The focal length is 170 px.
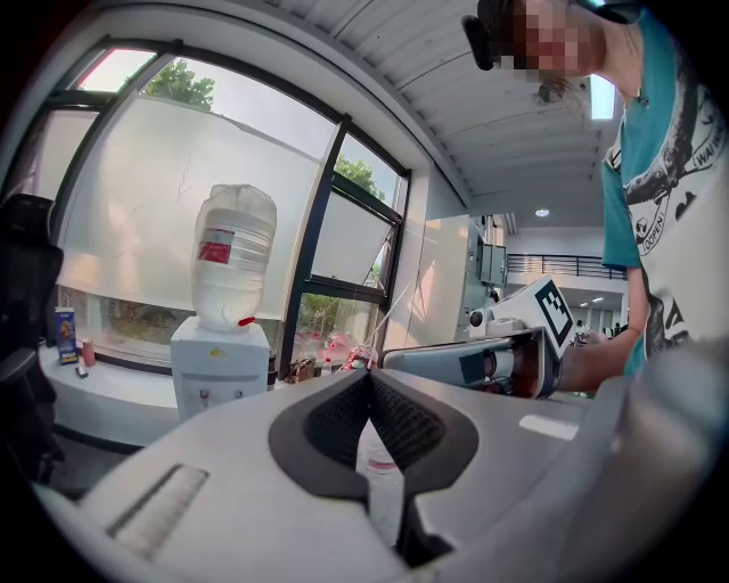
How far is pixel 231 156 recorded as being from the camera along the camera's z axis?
2.447 ft

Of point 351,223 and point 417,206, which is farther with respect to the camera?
point 417,206

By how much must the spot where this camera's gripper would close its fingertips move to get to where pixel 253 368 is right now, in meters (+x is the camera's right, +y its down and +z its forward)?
(-0.360, 0.193, 0.337)

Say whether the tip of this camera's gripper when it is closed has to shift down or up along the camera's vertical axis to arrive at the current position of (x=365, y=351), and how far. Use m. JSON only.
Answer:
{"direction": "down", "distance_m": 0.444}

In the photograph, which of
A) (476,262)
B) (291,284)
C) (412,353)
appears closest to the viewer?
(412,353)

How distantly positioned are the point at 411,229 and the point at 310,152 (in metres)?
1.146

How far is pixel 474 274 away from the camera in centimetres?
139.4

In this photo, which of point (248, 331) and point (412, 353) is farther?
point (248, 331)

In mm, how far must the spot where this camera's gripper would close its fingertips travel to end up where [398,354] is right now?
17

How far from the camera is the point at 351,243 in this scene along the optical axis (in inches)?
57.10

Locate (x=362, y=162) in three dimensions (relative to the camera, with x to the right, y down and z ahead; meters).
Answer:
(-0.046, -1.245, 1.465)

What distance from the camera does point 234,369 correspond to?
40.8 cm

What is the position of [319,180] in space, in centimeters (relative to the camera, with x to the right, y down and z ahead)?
(-34.2, -77.6, 108.7)

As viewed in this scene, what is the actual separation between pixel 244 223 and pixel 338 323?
1.332 m

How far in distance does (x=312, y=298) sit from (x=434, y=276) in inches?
41.34

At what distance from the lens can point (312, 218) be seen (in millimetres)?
1083

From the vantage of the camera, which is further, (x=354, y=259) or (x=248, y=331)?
(x=354, y=259)

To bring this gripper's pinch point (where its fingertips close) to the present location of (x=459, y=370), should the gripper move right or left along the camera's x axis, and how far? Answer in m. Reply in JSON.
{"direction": "right", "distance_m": 0.059}

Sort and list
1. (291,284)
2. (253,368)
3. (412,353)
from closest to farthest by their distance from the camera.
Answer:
(412,353) → (253,368) → (291,284)

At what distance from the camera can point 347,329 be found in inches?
67.66

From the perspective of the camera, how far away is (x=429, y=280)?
1.422 meters

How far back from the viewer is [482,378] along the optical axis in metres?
0.108

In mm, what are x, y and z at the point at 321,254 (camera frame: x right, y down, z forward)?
(-348, -262, 1272)

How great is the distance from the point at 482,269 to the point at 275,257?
6.271ft

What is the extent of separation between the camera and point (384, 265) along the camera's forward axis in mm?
1740

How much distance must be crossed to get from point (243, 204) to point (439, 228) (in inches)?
57.55

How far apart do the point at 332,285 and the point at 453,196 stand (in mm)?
2121
